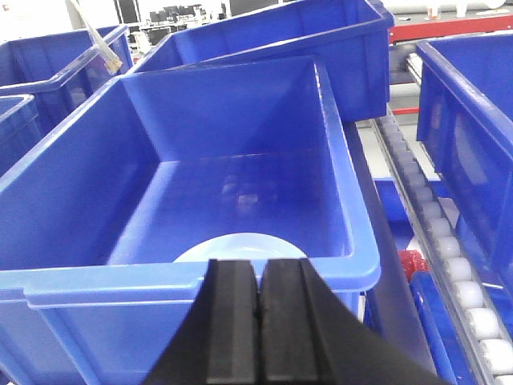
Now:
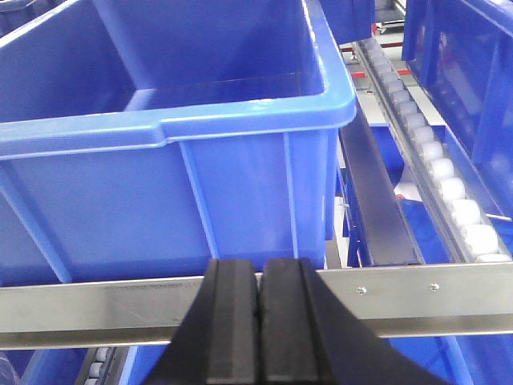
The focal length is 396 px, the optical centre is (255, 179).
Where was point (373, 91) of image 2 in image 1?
[389, 167]
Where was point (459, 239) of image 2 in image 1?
[478, 352]
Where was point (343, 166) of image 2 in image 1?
hidden
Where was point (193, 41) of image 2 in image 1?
[216, 118]
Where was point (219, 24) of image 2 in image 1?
[241, 104]
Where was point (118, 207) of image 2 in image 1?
[152, 333]
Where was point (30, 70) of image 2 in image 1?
[67, 165]
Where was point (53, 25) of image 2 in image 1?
[88, 117]
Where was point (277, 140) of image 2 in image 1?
hidden
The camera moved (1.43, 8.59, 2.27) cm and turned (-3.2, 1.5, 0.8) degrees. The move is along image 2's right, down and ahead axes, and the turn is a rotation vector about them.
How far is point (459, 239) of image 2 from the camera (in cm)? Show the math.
In image 1: (478, 352)
Lens distortion: small
With the camera's turn undone = (478, 352) rotated by (3.2, -1.5, -0.8) degrees = (462, 321)
Parallax in y = 321 - 239 = 82 px
Pixels from centre = 321 - 179 = 142 px
Depth = (focal length * move down - pixels from centre * move ahead) / parallax = (396 * 8.59 - 142 * 2.27) / 82 = (3401.64 - 322.34) / 82 = 3079.3 / 82 = 37.6 cm
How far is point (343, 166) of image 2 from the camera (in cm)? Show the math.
In image 1: hidden, so can't triangulate
Depth by eye ~ 46.2 cm
